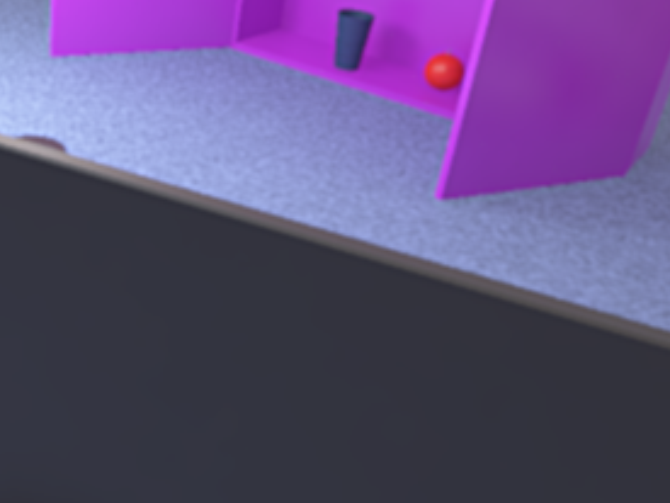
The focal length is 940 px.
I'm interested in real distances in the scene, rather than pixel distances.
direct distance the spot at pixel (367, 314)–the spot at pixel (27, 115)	130 cm.
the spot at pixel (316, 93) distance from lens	176 cm.
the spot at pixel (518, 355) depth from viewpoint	25 cm.
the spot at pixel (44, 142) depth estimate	111 cm.
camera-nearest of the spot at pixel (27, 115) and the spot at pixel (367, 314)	The spot at pixel (367, 314).
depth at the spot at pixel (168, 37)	182 cm.
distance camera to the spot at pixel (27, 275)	29 cm.
